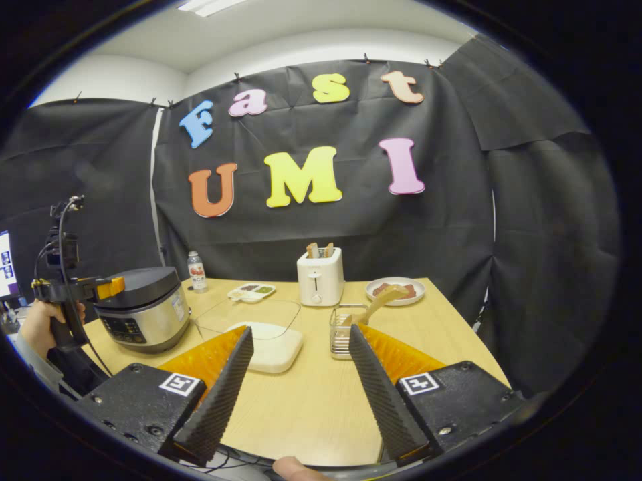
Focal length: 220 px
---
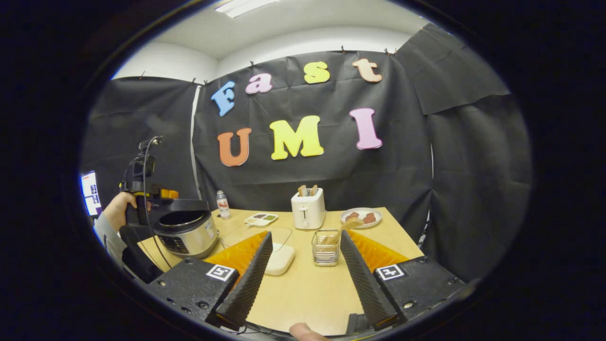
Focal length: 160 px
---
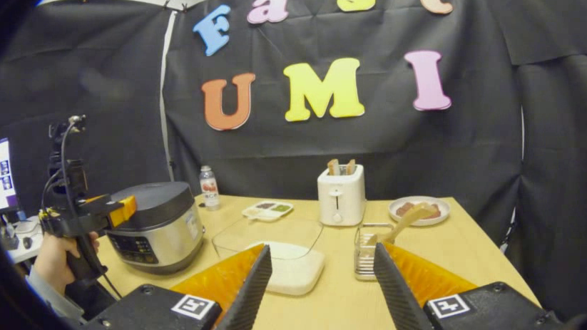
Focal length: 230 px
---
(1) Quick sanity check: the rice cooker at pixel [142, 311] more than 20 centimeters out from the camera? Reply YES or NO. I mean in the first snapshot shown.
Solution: YES
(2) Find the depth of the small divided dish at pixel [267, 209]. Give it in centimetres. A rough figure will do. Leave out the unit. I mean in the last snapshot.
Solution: 85
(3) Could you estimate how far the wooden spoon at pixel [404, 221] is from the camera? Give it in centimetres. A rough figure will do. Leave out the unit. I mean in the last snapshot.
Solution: 35
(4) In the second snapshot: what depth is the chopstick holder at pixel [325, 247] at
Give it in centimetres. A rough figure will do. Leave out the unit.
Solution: 37
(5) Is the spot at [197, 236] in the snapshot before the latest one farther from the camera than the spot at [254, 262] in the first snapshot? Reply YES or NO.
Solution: NO
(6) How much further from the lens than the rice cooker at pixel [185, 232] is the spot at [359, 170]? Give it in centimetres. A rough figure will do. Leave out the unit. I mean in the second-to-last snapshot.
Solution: 56
